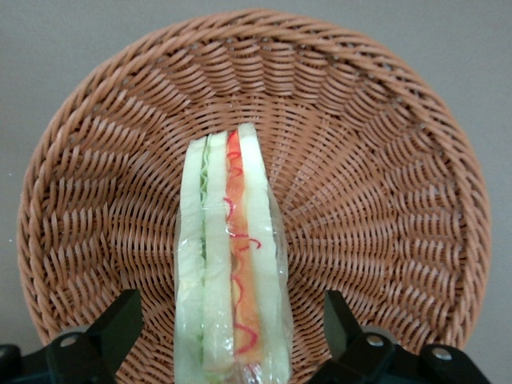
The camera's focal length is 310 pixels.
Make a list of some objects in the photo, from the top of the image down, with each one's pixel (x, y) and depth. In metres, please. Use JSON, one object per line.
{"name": "brown wicker basket", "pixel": [380, 192], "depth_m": 0.226}
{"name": "wrapped sandwich", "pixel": [234, 324], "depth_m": 0.130}

